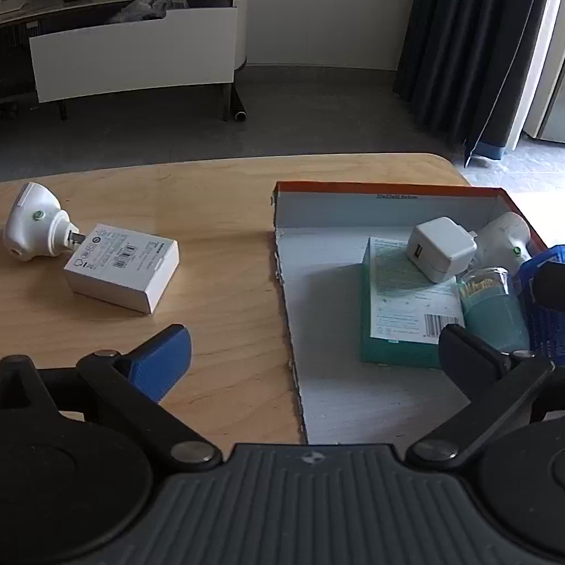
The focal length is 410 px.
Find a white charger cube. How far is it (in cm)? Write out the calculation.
Location: (438, 247)
Endpoints: (420, 223), (462, 272)
Size in pixels = √((462 - 420)² + (272 - 223)²) = 65 px
Actual size ≈ 4.9 cm
Distance = focal length · actual size / size in pixels = 410 · 4.9 / 65 = 30.9 cm
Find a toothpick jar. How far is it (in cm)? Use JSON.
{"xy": [489, 310], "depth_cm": 27.0}
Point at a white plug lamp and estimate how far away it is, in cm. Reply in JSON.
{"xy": [33, 228], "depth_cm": 27.8}
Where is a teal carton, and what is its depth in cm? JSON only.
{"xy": [401, 299], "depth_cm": 28.0}
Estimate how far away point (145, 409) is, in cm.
7.3
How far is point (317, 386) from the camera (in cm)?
25.6
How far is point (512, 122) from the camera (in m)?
1.243
